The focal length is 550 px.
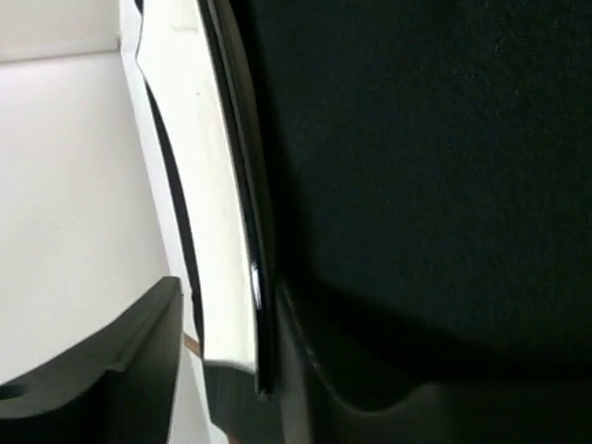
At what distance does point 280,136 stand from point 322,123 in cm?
2.4

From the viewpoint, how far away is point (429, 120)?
0.345 feet

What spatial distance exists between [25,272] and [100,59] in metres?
0.335

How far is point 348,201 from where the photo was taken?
14.0 centimetres

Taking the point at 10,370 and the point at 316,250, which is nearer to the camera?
the point at 316,250

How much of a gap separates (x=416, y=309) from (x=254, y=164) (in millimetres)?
71

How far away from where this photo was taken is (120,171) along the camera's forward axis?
30.25 inches

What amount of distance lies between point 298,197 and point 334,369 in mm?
86

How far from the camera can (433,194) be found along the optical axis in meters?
0.109

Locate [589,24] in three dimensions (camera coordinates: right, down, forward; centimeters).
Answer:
(3.6, -2.4, 6.9)

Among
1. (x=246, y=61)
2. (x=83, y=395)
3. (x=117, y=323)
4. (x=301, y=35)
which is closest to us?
(x=83, y=395)

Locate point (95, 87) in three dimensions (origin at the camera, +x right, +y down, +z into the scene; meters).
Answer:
(-0.299, -0.201, 0.782)

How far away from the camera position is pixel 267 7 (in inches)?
6.19

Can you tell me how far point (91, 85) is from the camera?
0.781m

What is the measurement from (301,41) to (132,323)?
86mm

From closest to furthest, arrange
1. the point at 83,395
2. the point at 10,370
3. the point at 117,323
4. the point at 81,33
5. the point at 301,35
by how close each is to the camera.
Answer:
the point at 83,395 < the point at 117,323 < the point at 301,35 < the point at 10,370 < the point at 81,33

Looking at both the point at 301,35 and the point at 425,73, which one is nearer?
the point at 425,73

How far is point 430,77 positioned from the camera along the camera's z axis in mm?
102

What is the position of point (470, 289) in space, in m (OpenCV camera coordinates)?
(0.032, 0.012, 0.103)

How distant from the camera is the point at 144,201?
0.771 meters

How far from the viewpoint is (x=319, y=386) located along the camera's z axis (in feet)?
0.245

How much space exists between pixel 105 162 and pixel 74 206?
0.077 m

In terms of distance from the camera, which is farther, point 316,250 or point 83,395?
point 316,250
